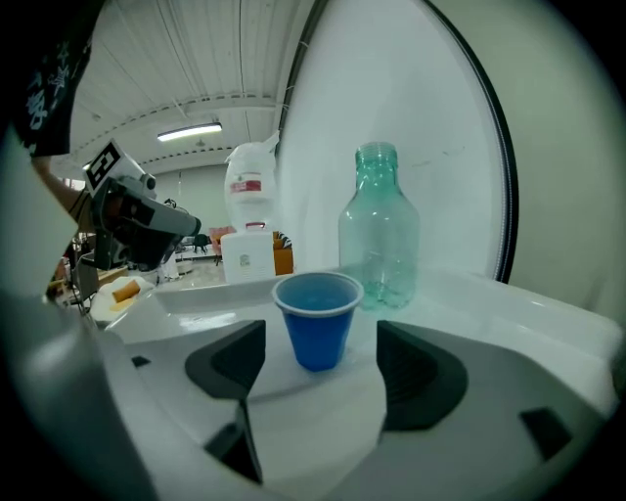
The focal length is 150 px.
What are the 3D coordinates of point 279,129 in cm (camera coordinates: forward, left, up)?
(241.9, 73.0, 234.2)

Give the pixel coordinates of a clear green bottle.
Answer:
(378, 228)

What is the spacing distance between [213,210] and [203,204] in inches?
13.27

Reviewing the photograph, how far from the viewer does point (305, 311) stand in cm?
9.4

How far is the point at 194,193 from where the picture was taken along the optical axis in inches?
127.50

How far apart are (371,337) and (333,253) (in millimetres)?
543

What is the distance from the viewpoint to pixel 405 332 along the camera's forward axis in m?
0.058

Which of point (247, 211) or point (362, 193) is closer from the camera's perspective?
point (362, 193)

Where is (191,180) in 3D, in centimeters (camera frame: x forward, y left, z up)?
(313.6, 343.4, 185.8)

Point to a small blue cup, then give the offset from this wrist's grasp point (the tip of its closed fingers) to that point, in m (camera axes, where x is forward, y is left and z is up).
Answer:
(319,318), offset (-0.013, -0.009, 0.006)

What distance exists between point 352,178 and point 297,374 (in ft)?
1.723

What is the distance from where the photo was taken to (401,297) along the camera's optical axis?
0.194 m

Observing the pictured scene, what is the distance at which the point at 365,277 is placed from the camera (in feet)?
0.671

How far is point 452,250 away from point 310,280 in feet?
0.791

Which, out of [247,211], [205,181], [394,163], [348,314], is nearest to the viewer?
[348,314]

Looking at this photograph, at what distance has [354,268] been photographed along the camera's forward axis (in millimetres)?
218

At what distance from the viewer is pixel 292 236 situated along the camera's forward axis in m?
1.787

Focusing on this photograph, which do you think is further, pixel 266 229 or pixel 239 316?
pixel 266 229

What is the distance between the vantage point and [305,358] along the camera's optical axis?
111 millimetres
